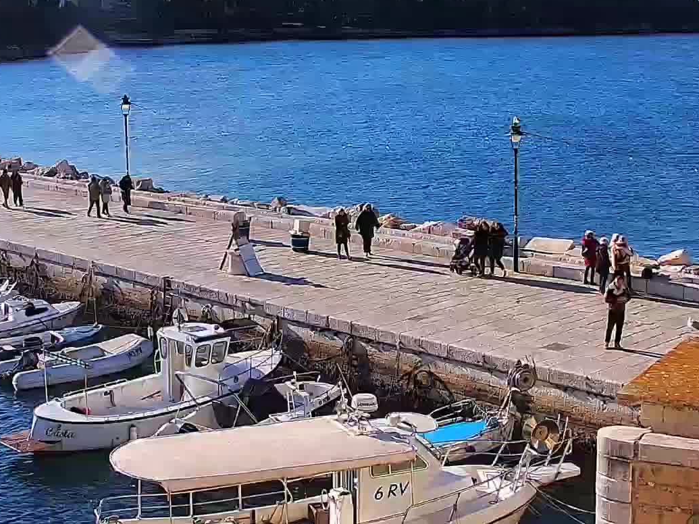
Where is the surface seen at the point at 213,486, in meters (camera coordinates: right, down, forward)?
(-1.53, 2.52, 14.39)

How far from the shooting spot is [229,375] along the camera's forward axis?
71.1 ft

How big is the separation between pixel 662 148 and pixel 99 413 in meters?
60.1

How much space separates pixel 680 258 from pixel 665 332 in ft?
28.2

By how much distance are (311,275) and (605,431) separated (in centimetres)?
1644

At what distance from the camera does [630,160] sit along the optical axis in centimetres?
7042

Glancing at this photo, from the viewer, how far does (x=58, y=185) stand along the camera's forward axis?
40294mm

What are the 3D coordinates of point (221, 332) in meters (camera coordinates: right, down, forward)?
(-2.15, 1.19, 21.61)

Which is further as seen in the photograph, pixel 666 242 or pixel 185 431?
pixel 666 242

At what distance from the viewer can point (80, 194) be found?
3943 centimetres

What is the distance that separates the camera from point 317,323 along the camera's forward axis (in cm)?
2327

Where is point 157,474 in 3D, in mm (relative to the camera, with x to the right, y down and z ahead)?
(-2139, 2375, 14369)

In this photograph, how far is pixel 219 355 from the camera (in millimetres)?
21612

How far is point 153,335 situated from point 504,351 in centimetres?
887

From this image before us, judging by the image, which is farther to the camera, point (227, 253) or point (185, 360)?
point (227, 253)

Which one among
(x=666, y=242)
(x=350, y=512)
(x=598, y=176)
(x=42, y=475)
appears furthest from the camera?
(x=598, y=176)

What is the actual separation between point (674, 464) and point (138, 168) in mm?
61287

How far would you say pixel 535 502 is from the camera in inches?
710

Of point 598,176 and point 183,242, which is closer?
point 183,242

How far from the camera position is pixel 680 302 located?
23.4m

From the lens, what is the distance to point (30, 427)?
21.6 metres

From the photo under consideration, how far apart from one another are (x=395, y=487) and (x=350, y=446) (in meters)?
0.84

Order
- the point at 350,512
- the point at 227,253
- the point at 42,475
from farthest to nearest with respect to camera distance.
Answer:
1. the point at 227,253
2. the point at 42,475
3. the point at 350,512
